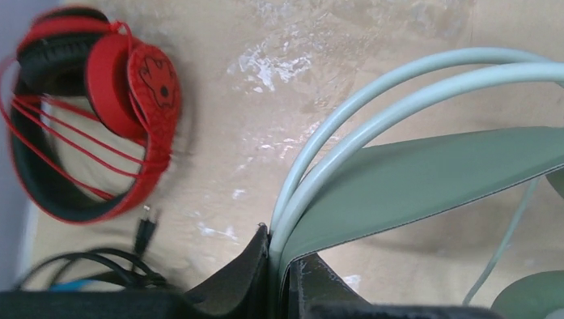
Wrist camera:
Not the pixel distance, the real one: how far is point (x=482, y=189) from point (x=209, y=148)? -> Approx. 27.1cm
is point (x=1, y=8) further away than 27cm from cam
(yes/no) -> Yes
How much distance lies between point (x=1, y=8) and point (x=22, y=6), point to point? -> Approx. 2.0cm
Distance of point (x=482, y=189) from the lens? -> Approx. 10.1cm
